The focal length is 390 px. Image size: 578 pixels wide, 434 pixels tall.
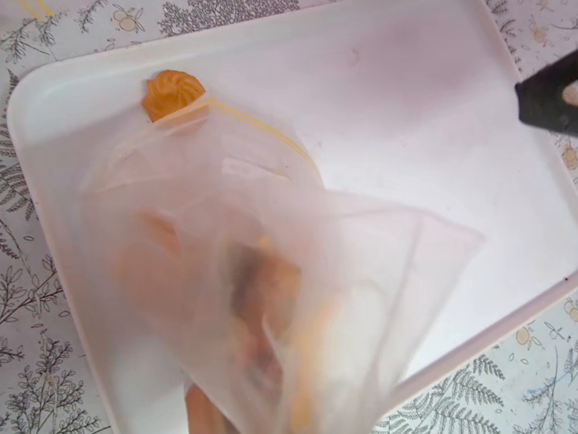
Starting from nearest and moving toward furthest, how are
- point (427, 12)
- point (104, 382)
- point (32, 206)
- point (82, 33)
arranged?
1. point (104, 382)
2. point (32, 206)
3. point (82, 33)
4. point (427, 12)

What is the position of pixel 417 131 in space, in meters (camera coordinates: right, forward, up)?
(0.103, 0.303, 0.063)

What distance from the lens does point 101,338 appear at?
221mm

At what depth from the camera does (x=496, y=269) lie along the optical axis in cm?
28.7

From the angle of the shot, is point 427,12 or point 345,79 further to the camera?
point 427,12

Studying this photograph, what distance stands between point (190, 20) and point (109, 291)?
0.186 meters

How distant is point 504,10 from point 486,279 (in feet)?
0.814

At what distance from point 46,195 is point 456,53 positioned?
1.067 ft

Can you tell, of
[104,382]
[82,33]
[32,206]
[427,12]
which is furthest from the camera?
[427,12]

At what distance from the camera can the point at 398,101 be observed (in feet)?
1.005

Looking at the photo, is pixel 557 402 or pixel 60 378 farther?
pixel 557 402

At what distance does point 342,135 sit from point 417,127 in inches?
2.58

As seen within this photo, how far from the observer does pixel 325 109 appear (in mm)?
291

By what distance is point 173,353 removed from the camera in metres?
0.229

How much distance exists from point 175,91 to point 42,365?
0.556 ft

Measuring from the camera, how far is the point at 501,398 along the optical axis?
265 millimetres

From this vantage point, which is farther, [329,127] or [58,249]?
[329,127]

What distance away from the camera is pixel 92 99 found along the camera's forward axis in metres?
0.259

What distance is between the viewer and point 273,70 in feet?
0.947

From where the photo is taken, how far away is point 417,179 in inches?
11.50

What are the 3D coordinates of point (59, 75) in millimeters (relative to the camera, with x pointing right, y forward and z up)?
(-144, 259, 84)

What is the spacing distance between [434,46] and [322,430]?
326 millimetres

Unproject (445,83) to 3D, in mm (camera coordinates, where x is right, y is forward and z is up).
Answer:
(132, 321, 105)
